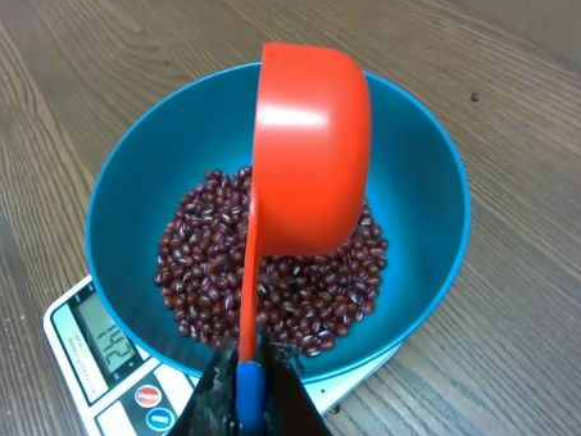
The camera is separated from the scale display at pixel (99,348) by 9.5 in.
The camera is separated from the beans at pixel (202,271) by 8.3 in.
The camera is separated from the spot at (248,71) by 8.9 in.
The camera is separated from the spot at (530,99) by 13.3 in.
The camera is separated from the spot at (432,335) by 9.7 in.
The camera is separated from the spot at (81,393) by 9.0 in.
